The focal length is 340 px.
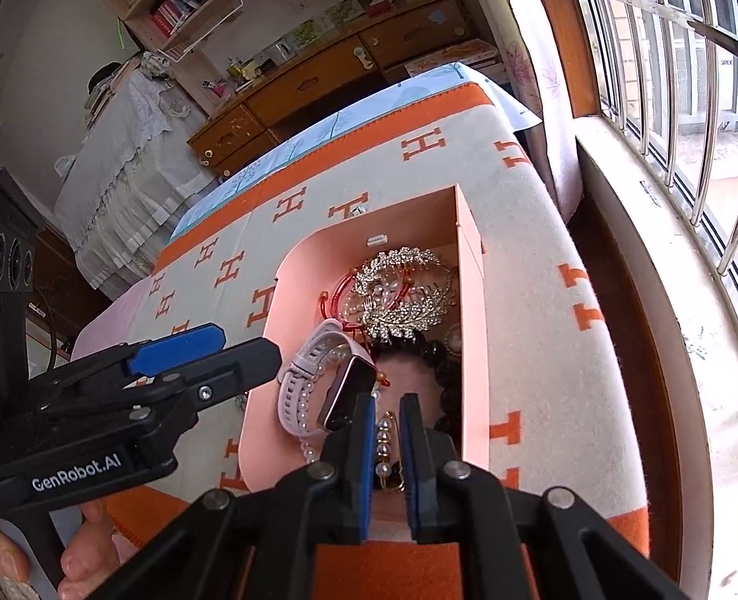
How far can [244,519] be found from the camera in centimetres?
6.4

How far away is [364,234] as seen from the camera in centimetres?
23.0

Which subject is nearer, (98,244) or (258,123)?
(258,123)

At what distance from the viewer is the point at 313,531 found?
0.065m

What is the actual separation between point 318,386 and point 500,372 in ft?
0.380

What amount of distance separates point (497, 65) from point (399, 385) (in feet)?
2.774

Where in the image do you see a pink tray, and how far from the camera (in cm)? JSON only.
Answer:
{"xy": [262, 437], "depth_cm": 18.1}

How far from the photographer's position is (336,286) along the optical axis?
0.844 ft

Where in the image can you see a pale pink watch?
(324, 376)

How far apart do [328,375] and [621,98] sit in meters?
0.881

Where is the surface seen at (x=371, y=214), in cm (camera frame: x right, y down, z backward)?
(0.1, -5.5, -21.4)

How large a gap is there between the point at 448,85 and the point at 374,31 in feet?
2.385

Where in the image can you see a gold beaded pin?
(386, 447)

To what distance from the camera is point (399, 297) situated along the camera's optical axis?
0.212 m

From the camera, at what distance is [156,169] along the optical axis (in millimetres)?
1204

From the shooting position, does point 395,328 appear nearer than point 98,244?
Yes

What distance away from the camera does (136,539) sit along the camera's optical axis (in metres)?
0.237

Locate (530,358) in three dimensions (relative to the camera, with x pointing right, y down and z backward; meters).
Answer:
(0.083, 0.030, -0.160)

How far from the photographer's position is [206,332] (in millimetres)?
180

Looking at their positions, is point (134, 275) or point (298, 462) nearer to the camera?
point (298, 462)
